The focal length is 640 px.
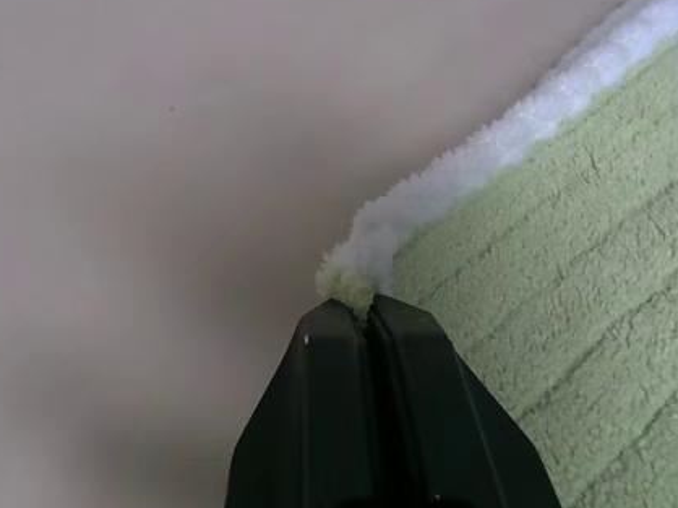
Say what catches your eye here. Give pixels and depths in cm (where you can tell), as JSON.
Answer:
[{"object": "table", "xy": [60, 130]}, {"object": "green towel", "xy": [613, 408], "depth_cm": 9.5}]

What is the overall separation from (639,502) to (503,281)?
36 millimetres

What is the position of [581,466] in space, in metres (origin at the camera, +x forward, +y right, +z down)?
(0.092, 0.034, 0.030)

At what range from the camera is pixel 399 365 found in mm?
71

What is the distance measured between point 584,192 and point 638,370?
0.032 meters

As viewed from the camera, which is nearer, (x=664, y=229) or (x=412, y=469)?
(x=412, y=469)

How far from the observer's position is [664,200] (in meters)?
0.113

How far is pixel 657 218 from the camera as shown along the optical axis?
0.364 feet

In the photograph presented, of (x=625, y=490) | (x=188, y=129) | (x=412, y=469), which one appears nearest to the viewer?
(x=412, y=469)

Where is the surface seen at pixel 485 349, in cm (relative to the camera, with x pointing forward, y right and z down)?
(10.1, 2.3, 1.5)

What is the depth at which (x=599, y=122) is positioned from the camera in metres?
0.121

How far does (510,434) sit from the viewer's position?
6.7cm

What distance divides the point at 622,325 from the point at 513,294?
1.7 centimetres

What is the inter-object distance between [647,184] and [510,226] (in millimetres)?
27

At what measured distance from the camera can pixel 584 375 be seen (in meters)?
0.098

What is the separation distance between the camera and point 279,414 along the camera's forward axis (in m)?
0.068

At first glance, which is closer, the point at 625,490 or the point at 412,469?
the point at 412,469

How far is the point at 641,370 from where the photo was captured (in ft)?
0.320
